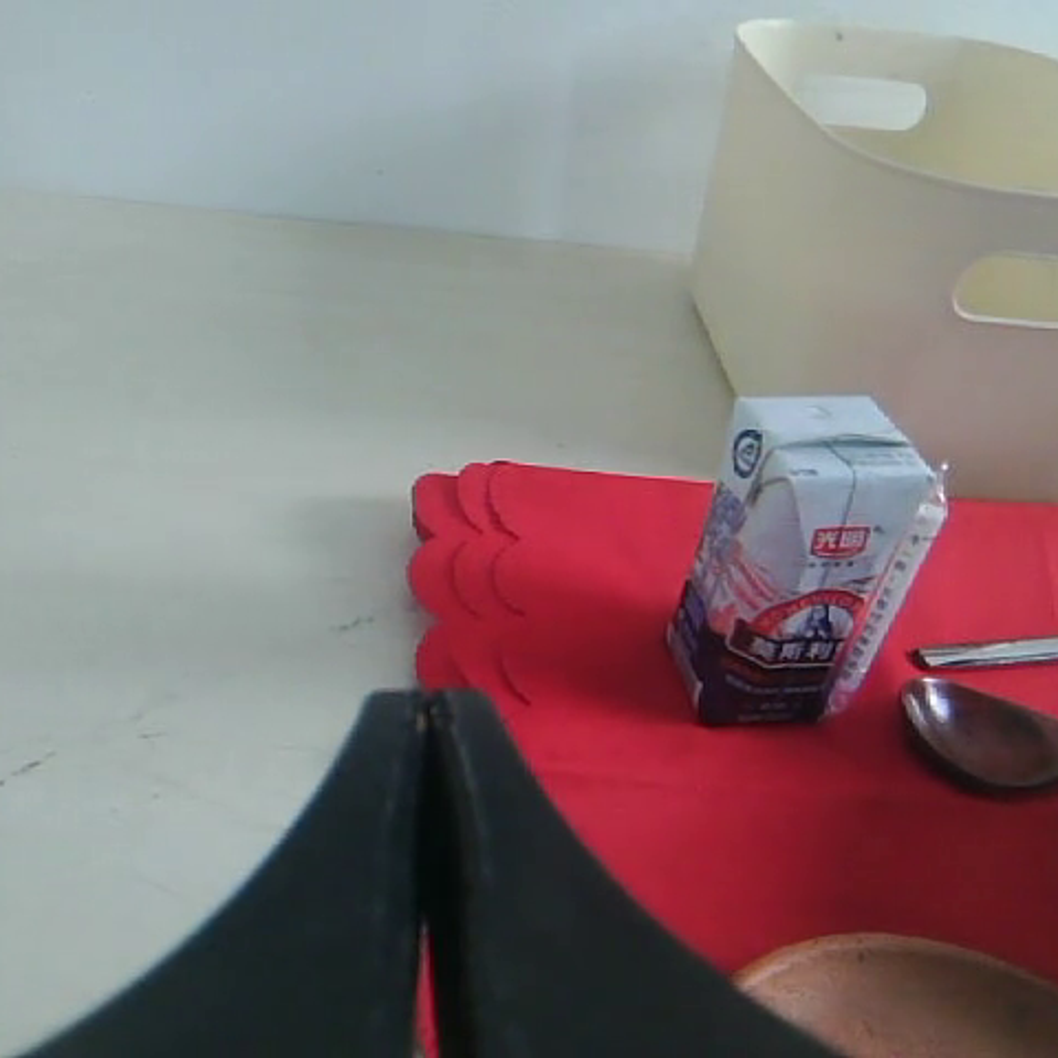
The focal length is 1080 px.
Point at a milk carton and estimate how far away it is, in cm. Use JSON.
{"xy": [823, 486], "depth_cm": 29.1}
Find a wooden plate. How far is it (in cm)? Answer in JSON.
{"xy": [873, 992], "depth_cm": 27.7}
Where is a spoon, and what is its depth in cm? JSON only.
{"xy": [990, 739], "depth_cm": 35.0}
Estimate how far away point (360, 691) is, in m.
0.362
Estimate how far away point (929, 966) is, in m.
0.280
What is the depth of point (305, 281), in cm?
61.0
